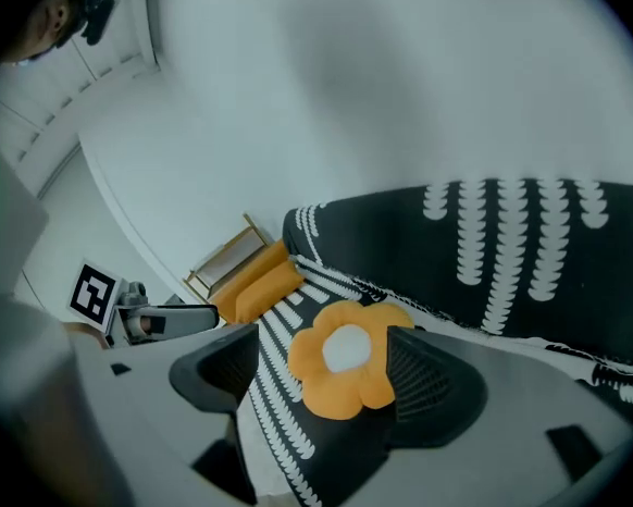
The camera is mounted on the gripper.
Question: What's the range from the camera to the flower pillow near (x=345, y=357)? A rough figure will do.
Answer: about 356 millimetres

Question: What's the range from the camera to the spot at (x=406, y=178)? A rough figure will do.
Answer: about 333 millimetres

Question: What's the range from the camera to the spot at (x=218, y=294)? A rough figure will do.
Answer: about 909 millimetres

Question: What's the range from the camera to the spot at (x=170, y=239)? A rough figure will do.
Answer: about 1248 millimetres

Question: What's the range from the camera to the spot at (x=351, y=312)? A rough figure will do.
Answer: about 436 millimetres

